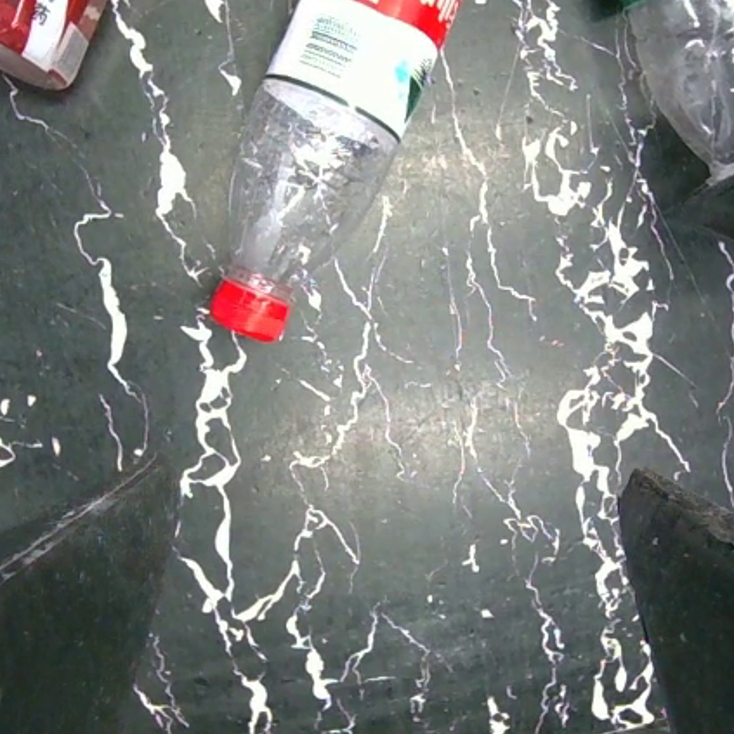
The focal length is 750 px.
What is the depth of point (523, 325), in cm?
38.9
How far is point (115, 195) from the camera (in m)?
0.336
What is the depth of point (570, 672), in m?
0.436
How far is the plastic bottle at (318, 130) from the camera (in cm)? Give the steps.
Physical span ≈ 5.8 cm
Edges: (254, 102), (388, 162)
Apparent span = √((388 − 254)² + (162 − 102)²) = 147 px
Depth = focal length × physical span ÷ apparent span = 750 × 5.8 ÷ 147 = 29.6 cm
